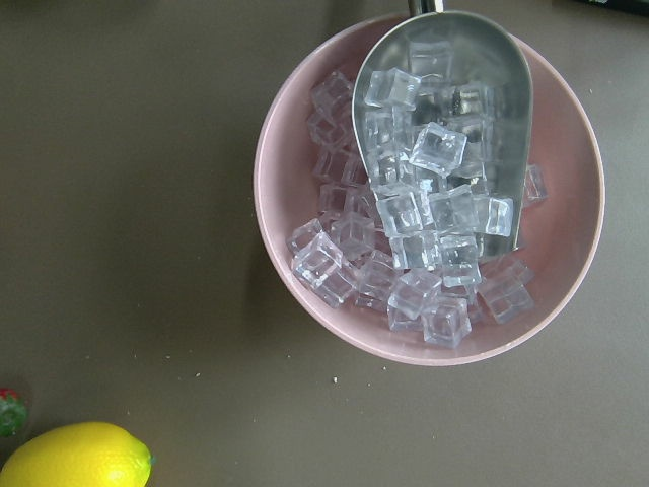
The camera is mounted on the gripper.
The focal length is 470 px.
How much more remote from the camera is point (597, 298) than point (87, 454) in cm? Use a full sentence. The depth of point (597, 298) exceeds that of point (87, 454) by 9.0 cm.
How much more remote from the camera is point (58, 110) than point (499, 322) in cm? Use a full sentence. The depth of point (58, 110) exceeds that of point (499, 322) by 6.3 cm.
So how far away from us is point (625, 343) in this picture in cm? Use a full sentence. Judging by eye, point (625, 343) is 36.3 cm from the camera.
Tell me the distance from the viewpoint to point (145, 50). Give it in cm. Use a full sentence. The camera is separated from point (145, 50) by 35.4 cm.
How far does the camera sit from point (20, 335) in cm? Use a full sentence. In camera coordinates, point (20, 335) has a depth of 32.8 cm.
